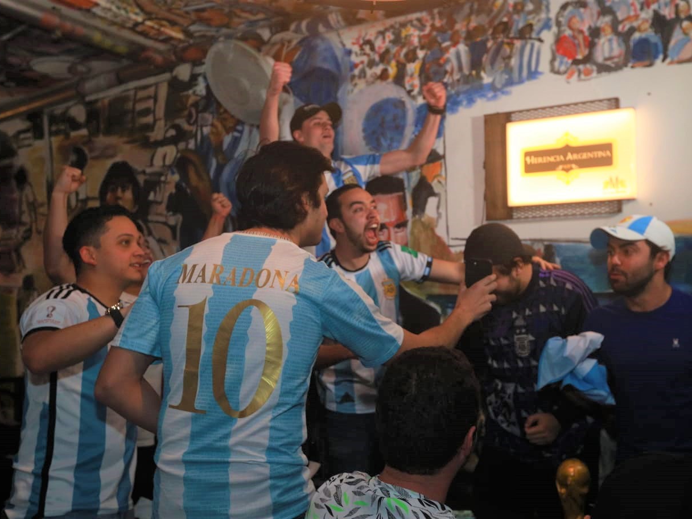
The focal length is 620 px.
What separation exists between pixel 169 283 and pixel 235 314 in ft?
0.75

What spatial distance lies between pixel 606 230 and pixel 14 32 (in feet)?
14.1

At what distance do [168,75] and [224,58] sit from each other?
3.03 ft

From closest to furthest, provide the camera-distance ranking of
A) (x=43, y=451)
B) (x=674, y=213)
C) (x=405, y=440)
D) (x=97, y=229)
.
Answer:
(x=405, y=440)
(x=43, y=451)
(x=97, y=229)
(x=674, y=213)

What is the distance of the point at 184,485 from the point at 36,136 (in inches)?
212

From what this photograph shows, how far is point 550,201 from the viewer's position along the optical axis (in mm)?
3697

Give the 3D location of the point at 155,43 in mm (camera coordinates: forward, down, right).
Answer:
(4950, -1712, -1508)

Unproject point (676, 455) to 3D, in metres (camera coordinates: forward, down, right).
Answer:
(1.16, 0.37, 0.62)

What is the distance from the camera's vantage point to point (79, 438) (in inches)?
90.1

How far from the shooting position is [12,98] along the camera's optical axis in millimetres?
5979

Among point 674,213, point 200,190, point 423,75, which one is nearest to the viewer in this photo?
point 674,213

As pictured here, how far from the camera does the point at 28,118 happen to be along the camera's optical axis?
6071 millimetres

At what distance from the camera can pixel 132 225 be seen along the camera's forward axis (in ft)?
9.22

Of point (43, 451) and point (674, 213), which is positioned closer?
point (43, 451)

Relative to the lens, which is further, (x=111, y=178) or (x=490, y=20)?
(x=111, y=178)

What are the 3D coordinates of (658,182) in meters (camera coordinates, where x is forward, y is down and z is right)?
(3.42, -0.42, 1.73)

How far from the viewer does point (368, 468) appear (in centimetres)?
342

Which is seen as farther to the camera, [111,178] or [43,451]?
[111,178]

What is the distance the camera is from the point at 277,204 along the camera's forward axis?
6.23 feet

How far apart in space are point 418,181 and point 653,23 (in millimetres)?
1612

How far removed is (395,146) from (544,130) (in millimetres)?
989

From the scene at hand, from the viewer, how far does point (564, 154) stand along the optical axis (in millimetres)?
3661

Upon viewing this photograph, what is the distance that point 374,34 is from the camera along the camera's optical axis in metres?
4.29
